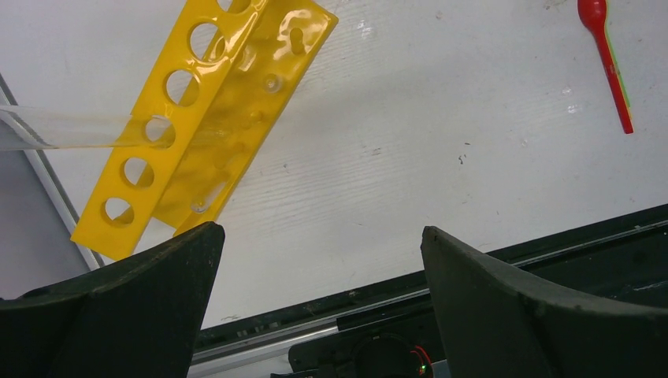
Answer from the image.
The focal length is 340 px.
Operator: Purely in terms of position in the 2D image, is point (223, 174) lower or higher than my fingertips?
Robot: Higher.
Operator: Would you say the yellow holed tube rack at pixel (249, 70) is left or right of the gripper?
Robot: Left.
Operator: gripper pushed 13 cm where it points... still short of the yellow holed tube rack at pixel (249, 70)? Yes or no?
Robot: Yes.
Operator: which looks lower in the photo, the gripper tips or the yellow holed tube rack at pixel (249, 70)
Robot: The gripper tips.
